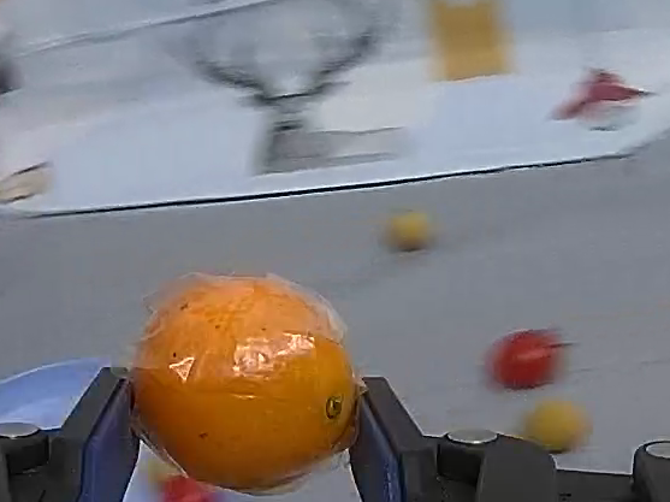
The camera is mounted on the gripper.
**Question:** If this image had been mistakenly mirrored left-to-right, on which side of the plastic-wrapped orange @ <243, 377> would the small yellow-green fruit @ <570, 426> appear, left or right?
**Answer:** left

**Question:** Moving the small yellow-green fruit @ <570, 426> and the plastic-wrapped orange @ <243, 377> only sideways so that one eclipses the other as seen from the camera, which gets eclipsed, the plastic-wrapped orange @ <243, 377> or the small yellow-green fruit @ <570, 426>?
**Answer:** the small yellow-green fruit

**Question:** If the picture were mirrored vertically, on which side of the small yellow-green fruit @ <570, 426> would the plastic-wrapped orange @ <243, 377> show up, left or right?
**Answer:** left

**Question:** Going by the picture, should the blue plate @ <43, 394> be shifted left or right to make it more off-centre?
**Answer:** left

